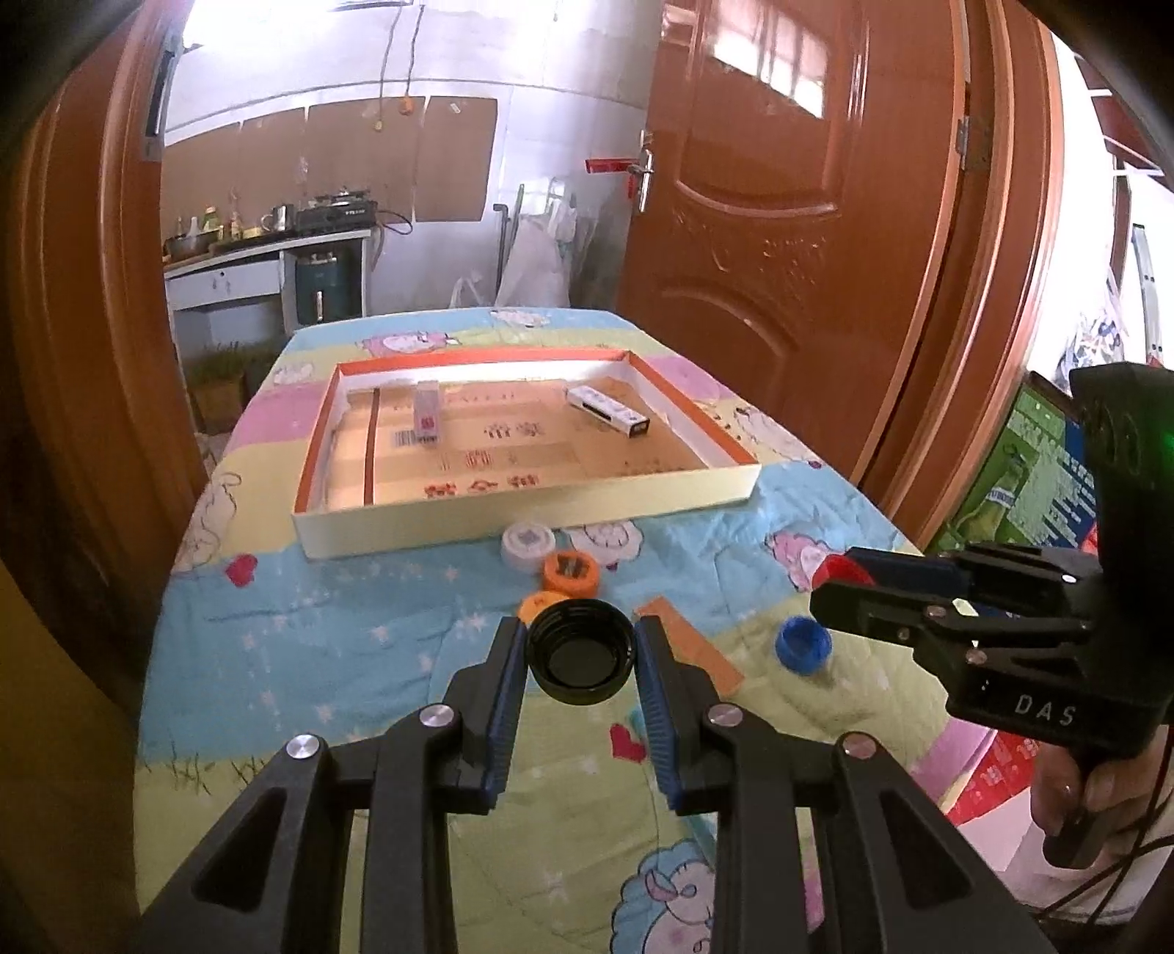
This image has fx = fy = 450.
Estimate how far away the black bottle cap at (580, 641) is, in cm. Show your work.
Real span ≈ 3.1 cm
Endpoints: (580, 599), (580, 706)
Span in pixels = 706 - 599 = 107 px
Distance = focal length × real span / span in pixels = 450 × 3.1 / 107 = 13.0 cm
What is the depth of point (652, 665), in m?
0.098
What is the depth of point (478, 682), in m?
0.092
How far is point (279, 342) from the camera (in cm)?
150.6
